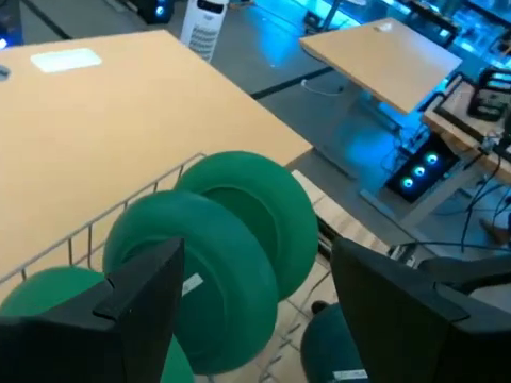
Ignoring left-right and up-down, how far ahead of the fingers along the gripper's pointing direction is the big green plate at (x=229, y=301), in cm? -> Around 21.7 cm to go.
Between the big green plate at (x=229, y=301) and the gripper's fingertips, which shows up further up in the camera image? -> In the camera image, the gripper's fingertips appear further up.
